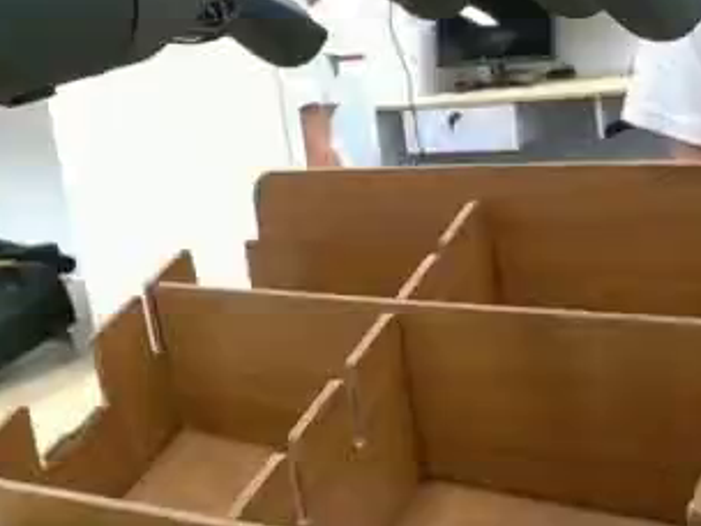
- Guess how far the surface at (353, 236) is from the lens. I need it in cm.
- 36.1 cm or so.
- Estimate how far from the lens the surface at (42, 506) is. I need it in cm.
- Roughly 27.0 cm.
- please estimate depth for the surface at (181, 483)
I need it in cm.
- It's 34.3 cm away.
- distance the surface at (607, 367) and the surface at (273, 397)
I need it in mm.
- That's roughly 121 mm.
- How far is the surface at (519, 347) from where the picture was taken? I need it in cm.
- That's 27.2 cm.
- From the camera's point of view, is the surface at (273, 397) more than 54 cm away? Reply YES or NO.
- NO
